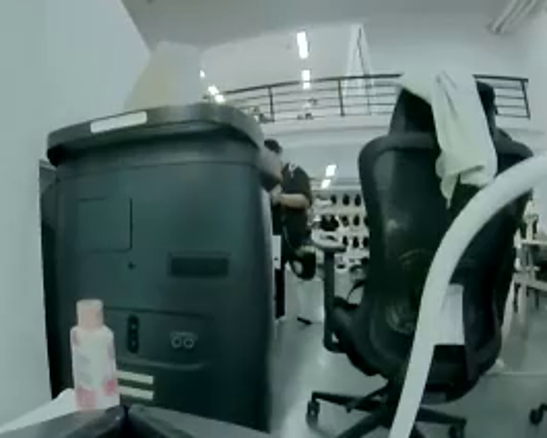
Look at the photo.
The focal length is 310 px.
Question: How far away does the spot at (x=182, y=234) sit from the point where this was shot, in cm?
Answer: 62 cm

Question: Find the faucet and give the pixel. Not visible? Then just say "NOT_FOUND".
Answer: NOT_FOUND

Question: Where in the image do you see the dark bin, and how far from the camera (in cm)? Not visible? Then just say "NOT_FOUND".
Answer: (x=159, y=277), 61 cm

